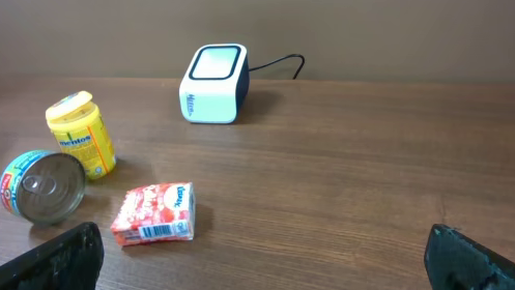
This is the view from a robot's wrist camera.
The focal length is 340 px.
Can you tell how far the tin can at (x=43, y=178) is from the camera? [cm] 33.7 cm
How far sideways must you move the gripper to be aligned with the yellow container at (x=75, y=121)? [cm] Left 21.7 cm
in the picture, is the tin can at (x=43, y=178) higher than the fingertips Yes
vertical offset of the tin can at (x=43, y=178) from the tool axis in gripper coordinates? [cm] Down 12.6 cm
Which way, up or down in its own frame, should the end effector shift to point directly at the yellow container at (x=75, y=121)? Down
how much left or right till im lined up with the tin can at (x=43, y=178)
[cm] Left 22.5 cm
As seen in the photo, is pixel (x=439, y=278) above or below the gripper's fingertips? Below
